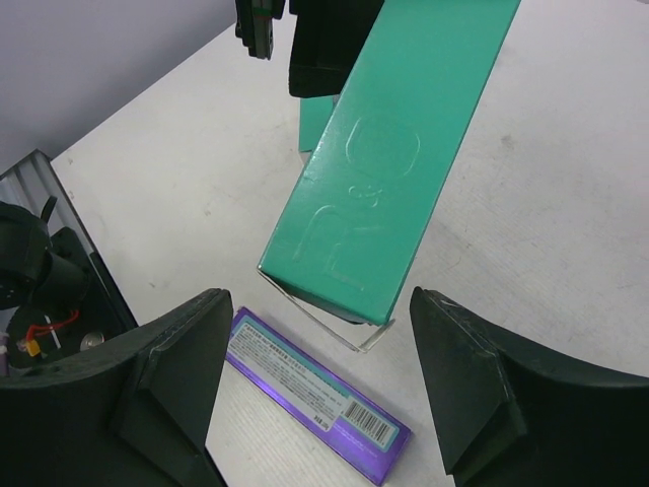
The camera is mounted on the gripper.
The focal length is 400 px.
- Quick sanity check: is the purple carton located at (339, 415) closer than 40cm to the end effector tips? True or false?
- True.
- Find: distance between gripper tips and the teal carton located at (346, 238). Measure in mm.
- 41mm.
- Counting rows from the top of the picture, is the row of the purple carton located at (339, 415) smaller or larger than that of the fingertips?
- Larger.
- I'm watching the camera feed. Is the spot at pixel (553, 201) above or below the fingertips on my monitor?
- Above.
